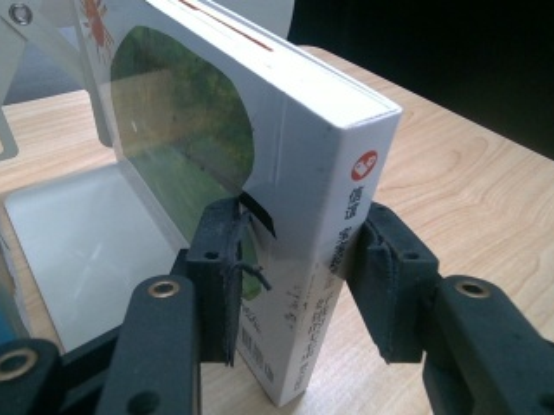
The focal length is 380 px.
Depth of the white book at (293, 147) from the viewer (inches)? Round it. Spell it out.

Three inches.

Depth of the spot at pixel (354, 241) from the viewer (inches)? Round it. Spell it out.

Three inches.

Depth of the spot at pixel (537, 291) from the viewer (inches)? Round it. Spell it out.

Eight inches.

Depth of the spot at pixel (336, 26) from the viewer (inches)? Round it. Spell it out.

Fifty-one inches.

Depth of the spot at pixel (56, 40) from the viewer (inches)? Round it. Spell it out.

Seven inches.

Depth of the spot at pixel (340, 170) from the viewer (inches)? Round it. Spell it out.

Three inches.

